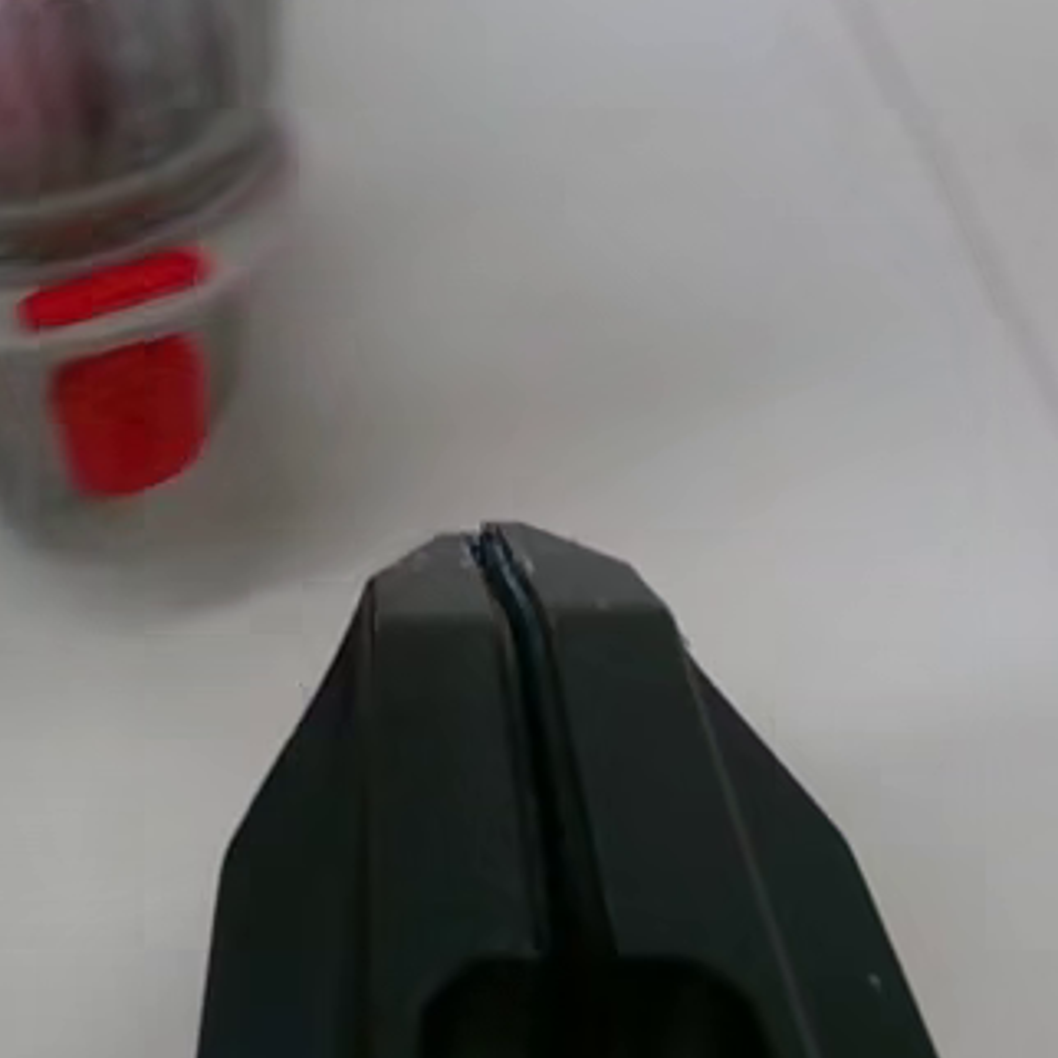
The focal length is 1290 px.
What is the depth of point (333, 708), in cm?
7.5
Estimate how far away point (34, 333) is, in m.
0.118
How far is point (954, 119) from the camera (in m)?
0.237
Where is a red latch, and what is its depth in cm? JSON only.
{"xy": [106, 366], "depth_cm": 13.1}
